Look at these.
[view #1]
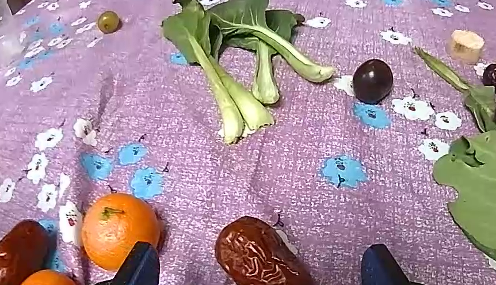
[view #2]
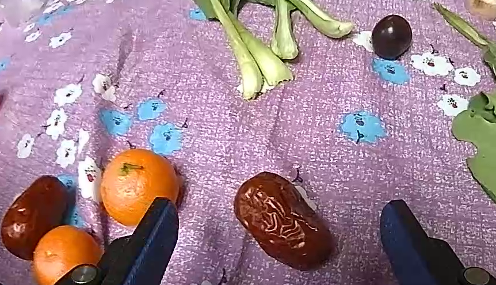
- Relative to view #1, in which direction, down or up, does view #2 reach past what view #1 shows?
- Down
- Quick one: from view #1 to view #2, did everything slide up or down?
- Up
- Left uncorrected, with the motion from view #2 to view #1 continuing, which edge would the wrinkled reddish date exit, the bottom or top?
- Bottom
